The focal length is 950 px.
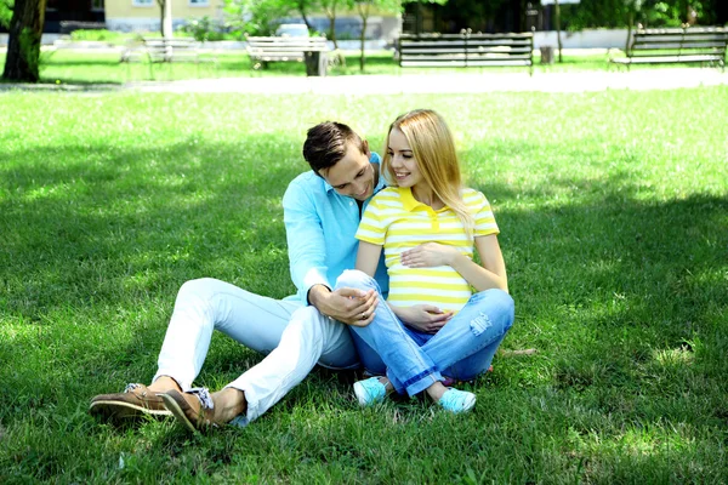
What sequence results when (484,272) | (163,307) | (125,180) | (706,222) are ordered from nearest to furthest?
(484,272)
(163,307)
(706,222)
(125,180)

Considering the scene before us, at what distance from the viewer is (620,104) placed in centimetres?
1351

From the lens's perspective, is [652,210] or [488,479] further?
[652,210]

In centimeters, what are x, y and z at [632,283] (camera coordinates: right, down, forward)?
(150, 23, 532)

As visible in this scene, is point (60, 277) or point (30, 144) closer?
point (60, 277)

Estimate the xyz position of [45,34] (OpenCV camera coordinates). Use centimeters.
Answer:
(-1660, -1084, 4959)

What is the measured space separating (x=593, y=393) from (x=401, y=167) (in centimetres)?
118

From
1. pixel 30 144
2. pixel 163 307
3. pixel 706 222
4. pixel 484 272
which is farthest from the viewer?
pixel 30 144

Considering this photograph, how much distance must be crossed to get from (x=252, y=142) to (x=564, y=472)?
7.98 meters

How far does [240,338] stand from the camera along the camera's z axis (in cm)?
394

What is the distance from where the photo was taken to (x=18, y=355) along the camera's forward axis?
4.31m

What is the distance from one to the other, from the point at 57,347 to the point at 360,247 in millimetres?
1554

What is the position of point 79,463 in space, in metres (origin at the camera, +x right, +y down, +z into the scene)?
(-0.94, 0.73, 3.15)

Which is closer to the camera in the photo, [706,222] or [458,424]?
[458,424]

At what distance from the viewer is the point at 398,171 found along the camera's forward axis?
12.6ft

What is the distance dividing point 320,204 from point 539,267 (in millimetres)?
2133

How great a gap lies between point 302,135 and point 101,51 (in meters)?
26.4

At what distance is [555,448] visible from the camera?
3.21 meters

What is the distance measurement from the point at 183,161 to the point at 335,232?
18.5ft

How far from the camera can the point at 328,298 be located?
3.61 m

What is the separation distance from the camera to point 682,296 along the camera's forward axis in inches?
198

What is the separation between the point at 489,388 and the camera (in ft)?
12.8

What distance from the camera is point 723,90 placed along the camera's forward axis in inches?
597
